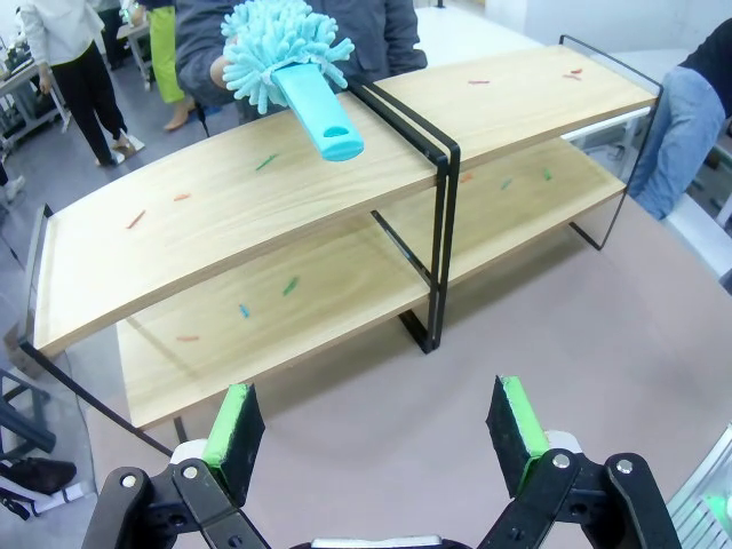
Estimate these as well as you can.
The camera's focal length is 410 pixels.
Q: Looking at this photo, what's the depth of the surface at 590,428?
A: Around 52.6 centimeters.
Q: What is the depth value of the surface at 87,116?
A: I'd estimate 232.0 centimeters.
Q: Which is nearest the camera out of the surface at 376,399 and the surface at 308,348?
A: That's the surface at 308,348.
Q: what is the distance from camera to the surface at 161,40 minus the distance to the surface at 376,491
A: Approximately 157.5 centimeters.
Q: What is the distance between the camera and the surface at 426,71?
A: Around 49.0 centimeters.
